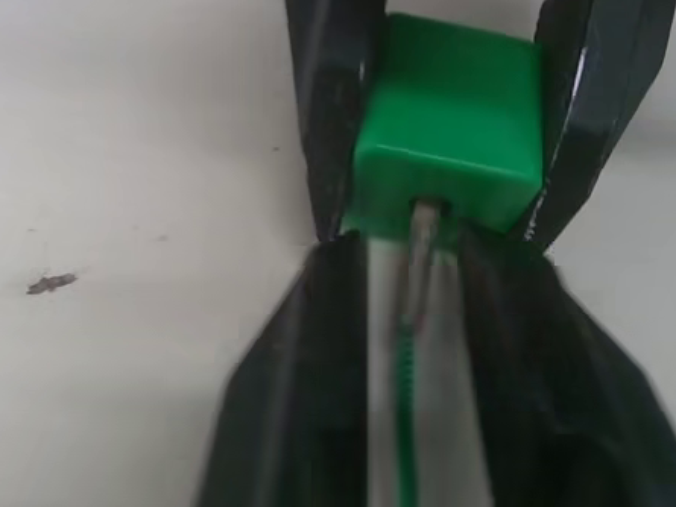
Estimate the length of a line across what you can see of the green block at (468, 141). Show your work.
Physical span: about 2.7 cm
Edge pixels: (365, 120), (541, 156)
Apparent span = sqrt((541 - 365)^2 + (156 - 120)^2) = 180 px
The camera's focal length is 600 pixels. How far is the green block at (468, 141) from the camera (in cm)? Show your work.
Distance = focal length * physical span / apparent span = 600 * 2.7 / 180 = 9.0 cm
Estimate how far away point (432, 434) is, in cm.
8.7
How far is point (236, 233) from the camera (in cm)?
11.0
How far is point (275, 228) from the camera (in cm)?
11.1
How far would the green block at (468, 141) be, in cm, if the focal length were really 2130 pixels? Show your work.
Distance = focal length * physical span / apparent span = 2130 * 2.7 / 180 = 31.9 cm
